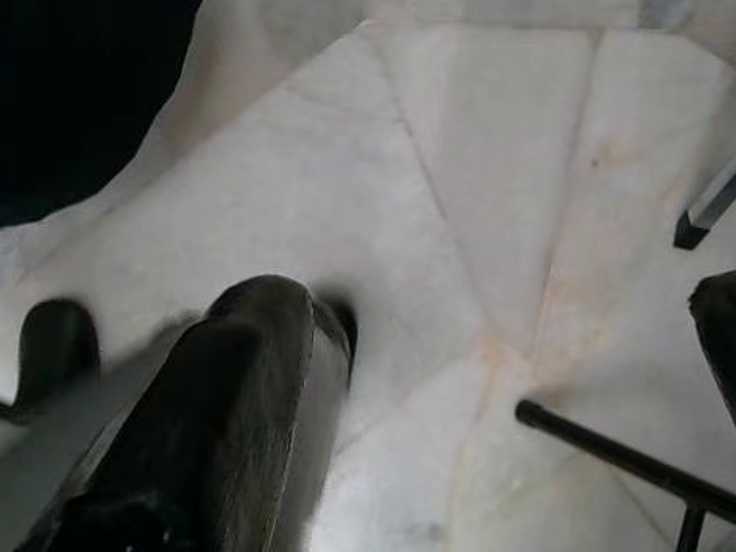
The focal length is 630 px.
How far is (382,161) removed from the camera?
0.626 m

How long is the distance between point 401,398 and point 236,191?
0.858ft

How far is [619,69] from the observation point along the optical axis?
62.0cm

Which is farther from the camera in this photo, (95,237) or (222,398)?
(95,237)

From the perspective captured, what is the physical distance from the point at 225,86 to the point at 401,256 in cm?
24.1

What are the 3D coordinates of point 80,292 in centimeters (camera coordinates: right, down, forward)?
(-27.6, 1.4, 63.2)

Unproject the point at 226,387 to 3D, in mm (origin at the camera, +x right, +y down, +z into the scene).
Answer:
(-15, 12, 70)

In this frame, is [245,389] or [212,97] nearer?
[245,389]

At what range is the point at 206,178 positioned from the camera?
2.052 ft

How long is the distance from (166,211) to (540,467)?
1.474 feet

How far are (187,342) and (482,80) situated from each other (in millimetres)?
597

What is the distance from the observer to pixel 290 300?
97mm

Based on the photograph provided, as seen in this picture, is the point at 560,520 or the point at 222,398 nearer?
the point at 222,398

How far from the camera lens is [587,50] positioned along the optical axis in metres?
0.619

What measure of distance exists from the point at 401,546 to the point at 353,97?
17.67 inches

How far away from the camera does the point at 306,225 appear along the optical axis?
2.061 ft

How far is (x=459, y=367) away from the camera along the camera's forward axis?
25.01 inches

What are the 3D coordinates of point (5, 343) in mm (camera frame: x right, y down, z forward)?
(-346, 63, 635)

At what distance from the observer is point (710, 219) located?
62.4cm

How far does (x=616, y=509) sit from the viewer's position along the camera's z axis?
0.642 meters

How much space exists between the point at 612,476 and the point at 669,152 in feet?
1.104
